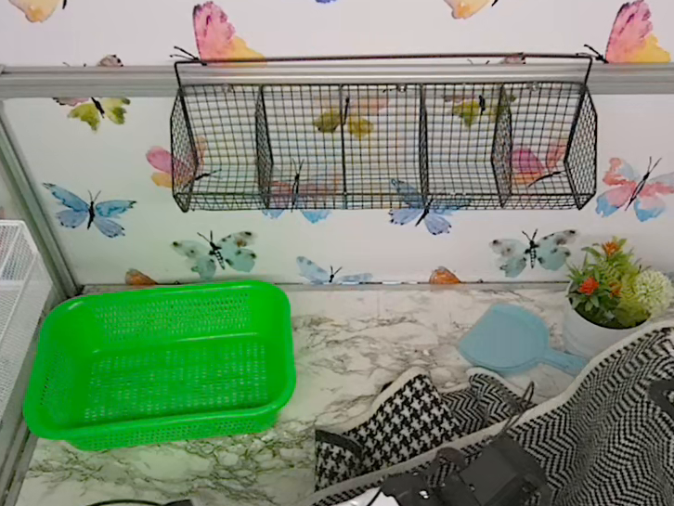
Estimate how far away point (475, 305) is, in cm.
121.1
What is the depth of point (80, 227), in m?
1.165
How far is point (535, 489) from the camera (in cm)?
65.1
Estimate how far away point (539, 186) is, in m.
1.123
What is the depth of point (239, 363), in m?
1.126
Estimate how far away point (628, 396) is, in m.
0.823
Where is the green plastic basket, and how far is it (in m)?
(119, 367), 1.123 m
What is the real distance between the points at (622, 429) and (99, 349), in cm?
79.8
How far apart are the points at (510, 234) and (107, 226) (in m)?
0.681
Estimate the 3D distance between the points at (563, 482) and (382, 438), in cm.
26.1
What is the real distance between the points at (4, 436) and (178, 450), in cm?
29.1
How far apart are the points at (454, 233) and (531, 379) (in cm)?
28.7
